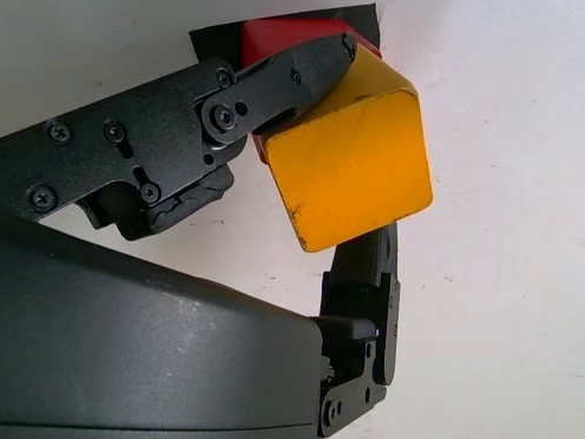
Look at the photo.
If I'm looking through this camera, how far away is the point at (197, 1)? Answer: I'd say 19.1 cm.
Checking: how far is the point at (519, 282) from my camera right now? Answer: Maybe 34.1 cm.
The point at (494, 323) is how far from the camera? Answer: Somewhere near 36.4 cm.
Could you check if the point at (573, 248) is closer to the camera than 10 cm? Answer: No
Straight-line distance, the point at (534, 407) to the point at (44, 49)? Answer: Roughly 49.8 cm in a straight line.
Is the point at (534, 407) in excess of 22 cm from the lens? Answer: Yes
